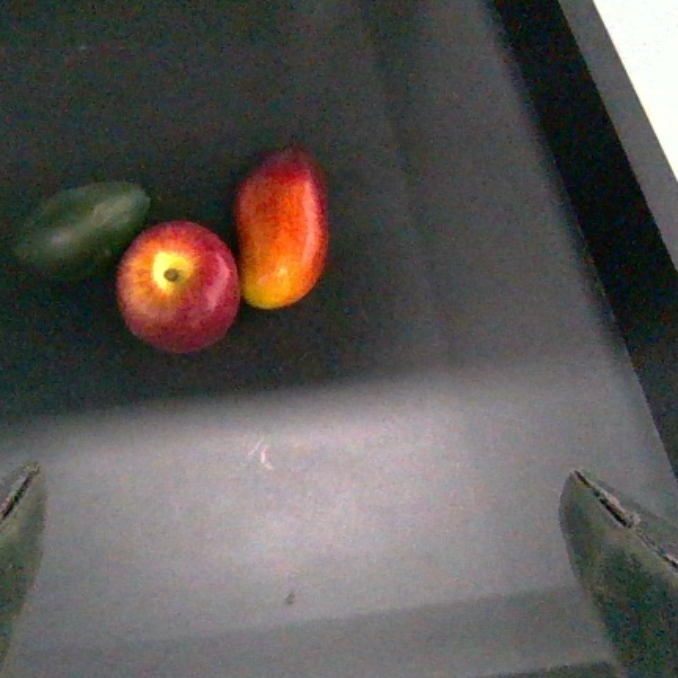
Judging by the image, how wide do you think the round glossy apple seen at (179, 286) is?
roughly 2.8 in

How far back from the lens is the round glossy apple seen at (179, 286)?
roughly 14.3 in

